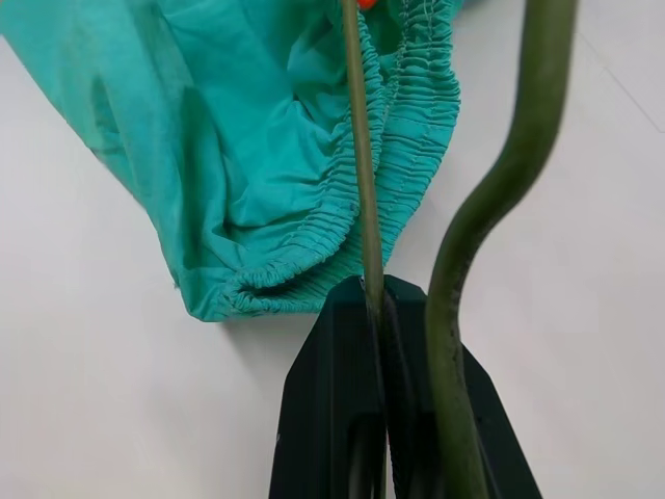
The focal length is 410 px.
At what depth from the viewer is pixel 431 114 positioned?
14.3 cm

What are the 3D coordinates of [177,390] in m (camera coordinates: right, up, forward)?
(-0.054, -0.051, 0.146)

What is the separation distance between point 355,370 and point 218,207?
0.335 feet

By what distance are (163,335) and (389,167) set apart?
10.1cm

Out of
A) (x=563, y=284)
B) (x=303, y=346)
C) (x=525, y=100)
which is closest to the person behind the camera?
(x=525, y=100)

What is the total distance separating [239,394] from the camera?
0.486 feet

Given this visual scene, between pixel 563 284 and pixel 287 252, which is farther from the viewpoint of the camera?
pixel 563 284

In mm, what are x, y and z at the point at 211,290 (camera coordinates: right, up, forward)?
(-37, -13, 131)

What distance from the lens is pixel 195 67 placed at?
0.178 m

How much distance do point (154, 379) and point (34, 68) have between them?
13.5cm

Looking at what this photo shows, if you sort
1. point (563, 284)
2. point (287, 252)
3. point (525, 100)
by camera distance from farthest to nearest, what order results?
point (563, 284) → point (287, 252) → point (525, 100)

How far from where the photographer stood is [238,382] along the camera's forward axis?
0.488 ft

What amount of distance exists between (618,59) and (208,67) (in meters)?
0.268

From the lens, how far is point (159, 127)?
0.148 metres

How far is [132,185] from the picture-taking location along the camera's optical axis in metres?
0.160

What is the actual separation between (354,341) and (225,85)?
150mm

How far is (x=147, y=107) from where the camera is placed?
15.0cm

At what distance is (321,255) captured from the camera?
128 mm

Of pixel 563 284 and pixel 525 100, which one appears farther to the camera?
pixel 563 284

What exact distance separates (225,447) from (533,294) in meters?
0.151

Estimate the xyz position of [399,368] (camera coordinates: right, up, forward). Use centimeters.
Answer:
(1.1, -1.9, 6.5)

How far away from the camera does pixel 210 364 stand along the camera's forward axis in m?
0.148

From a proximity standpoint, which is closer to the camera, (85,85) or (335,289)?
(335,289)
